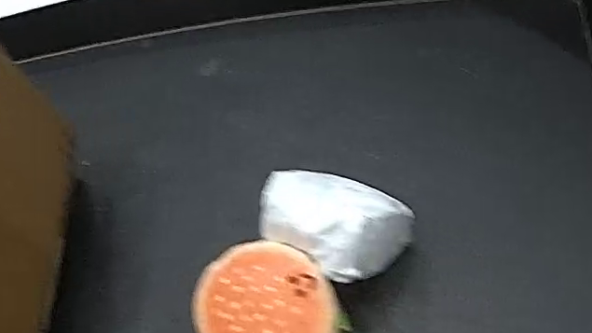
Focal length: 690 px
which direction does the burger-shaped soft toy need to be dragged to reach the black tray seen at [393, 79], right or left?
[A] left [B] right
[B] right
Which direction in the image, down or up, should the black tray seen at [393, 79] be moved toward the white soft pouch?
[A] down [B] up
[A] down
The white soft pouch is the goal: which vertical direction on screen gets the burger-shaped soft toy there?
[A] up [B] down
[A] up
